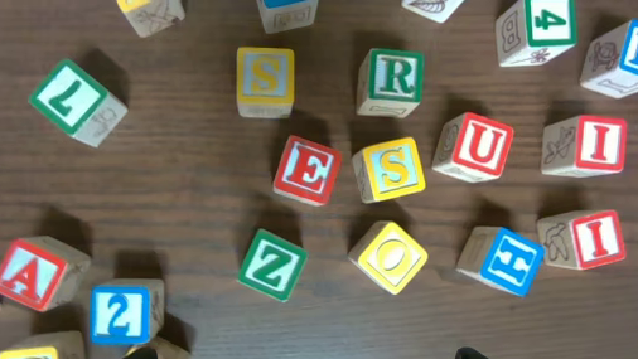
Input: In pixel coordinates, is x of the green-edged cube near [275, 260] minus x of the yellow-faced cube near [390, 256] positive or negative?
Output: negative
Input: To swap the green-edged cube near [275, 260] and the yellow-faced cube near [390, 256], which way should someone at the camera slide the yellow-faced cube near [390, 256], right or left?
Output: left
